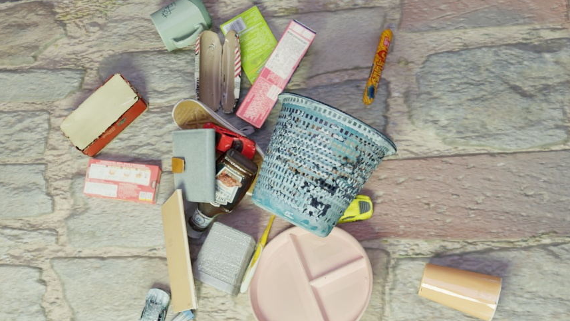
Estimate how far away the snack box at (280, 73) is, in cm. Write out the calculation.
Edges: (305, 25), (247, 122)
Physical span ≈ 21.4 cm
Span in pixels = √((305 − 247)² + (122 − 25)²) = 113 px
Focal length ≈ 610 px
Distance from the camera = focal length × physical span ÷ span in pixels = 610 × 21.4 ÷ 113 = 115.5 cm
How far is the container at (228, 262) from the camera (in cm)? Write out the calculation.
Edges: (236, 229), (212, 286)
Physical span ≈ 11.6 cm
Span in pixels = √((236 − 212)² + (286 − 229)²) = 62 px
Distance from the camera = focal length × physical span ÷ span in pixels = 610 × 11.6 ÷ 62 = 114.1 cm
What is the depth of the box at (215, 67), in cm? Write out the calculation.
Edges: (228, 31), (228, 114)
Physical span ≈ 16.1 cm
Span in pixels = 114 − 31 = 83 px
Distance from the camera = focal length × physical span ÷ span in pixels = 610 × 16.1 ÷ 83 = 118.3 cm
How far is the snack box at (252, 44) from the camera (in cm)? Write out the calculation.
Edges: (222, 23), (255, 80)
Physical span ≈ 13.1 cm
Span in pixels = √((255 − 222)² + (80 − 23)²) = 66 px
Distance from the camera = focal length × physical span ÷ span in pixels = 610 × 13.1 ÷ 66 = 121.1 cm
